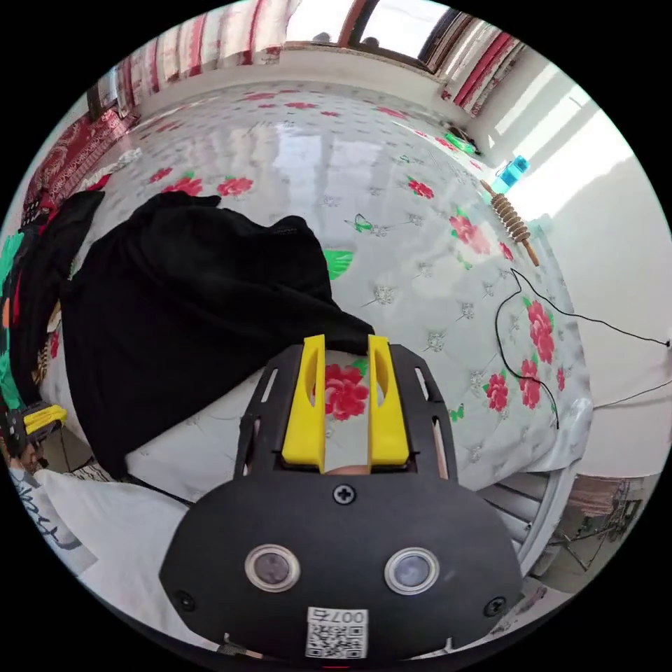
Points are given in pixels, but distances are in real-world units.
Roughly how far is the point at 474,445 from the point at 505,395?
0.169 m

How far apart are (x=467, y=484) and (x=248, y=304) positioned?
1.956ft

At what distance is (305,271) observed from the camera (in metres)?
0.352

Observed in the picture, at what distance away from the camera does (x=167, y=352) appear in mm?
276

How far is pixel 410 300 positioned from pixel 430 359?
0.129 meters

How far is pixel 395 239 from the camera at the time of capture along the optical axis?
0.423m

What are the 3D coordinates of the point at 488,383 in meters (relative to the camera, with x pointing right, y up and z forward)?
(0.369, -0.101, 0.386)

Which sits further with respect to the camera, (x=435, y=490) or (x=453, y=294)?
(x=453, y=294)

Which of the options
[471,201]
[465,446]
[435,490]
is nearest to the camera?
[435,490]

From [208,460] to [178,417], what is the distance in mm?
91

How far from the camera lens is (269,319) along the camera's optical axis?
0.302 metres

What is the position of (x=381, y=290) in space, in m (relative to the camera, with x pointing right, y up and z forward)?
(0.092, 0.104, 0.382)

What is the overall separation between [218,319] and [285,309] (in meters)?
0.122

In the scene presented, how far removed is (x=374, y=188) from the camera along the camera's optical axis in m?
0.461

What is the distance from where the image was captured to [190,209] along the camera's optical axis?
0.300m

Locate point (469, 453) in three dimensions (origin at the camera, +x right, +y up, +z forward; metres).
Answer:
(0.299, -0.252, 0.337)

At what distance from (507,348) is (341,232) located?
537mm

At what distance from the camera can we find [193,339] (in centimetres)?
28.9

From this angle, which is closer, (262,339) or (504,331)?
(262,339)

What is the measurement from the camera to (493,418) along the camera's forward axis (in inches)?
14.48

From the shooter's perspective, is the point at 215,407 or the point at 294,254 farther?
the point at 294,254

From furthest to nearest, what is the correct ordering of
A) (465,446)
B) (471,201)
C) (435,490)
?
(471,201) > (465,446) > (435,490)

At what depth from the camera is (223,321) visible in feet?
0.981
